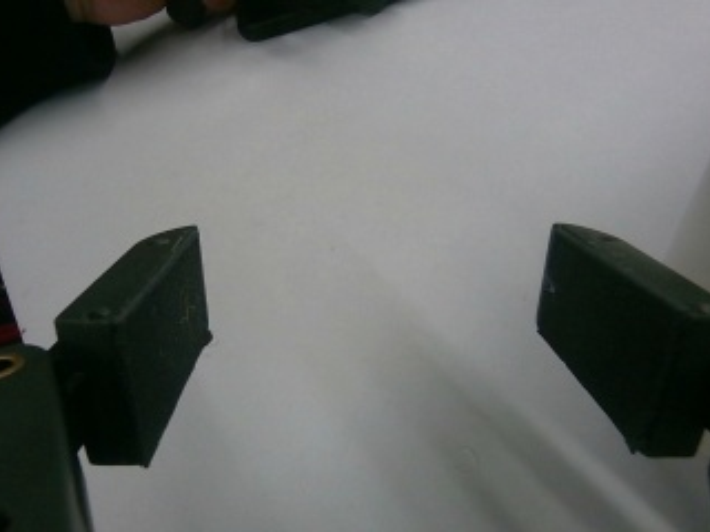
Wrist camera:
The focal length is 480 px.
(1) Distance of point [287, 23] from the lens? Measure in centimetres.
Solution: 29.7 centimetres
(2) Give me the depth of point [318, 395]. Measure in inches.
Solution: 6.1 inches
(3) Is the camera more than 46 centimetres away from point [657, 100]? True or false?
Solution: false
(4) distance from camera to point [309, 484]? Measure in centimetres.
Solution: 14.0 centimetres
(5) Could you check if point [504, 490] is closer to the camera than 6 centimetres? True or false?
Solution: false
